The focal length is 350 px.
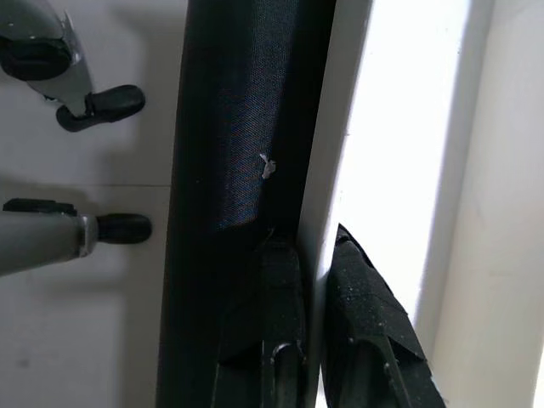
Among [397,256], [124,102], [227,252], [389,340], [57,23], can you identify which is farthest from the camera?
[124,102]

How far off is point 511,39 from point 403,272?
111 millimetres

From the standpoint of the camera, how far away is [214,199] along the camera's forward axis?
10.2 cm

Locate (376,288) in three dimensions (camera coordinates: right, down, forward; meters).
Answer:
(0.021, 0.018, 0.070)

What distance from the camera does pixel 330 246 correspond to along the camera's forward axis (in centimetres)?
7.4

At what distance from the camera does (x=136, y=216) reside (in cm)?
67.0

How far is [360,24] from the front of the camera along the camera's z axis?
0.254ft

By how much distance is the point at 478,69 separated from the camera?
0.493 ft

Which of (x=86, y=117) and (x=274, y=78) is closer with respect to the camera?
(x=274, y=78)

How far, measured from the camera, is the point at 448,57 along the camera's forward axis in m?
0.144

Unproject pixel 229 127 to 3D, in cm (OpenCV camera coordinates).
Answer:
(-1.3, -2.2, 10.3)

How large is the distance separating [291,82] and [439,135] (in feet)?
0.258

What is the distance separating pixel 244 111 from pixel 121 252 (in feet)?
2.160

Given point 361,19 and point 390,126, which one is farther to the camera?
point 390,126

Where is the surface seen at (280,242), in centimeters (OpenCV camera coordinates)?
(0.2, 1.0, 8.1)

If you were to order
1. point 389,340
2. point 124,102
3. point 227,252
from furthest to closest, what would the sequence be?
point 124,102 → point 227,252 → point 389,340

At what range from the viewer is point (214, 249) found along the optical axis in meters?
0.100

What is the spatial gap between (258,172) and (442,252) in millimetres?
99

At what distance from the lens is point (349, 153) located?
0.239ft

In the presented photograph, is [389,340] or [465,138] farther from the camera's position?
[465,138]

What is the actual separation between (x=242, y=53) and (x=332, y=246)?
2.52 inches

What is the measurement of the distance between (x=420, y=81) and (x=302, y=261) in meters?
0.100

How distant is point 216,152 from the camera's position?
0.104 meters
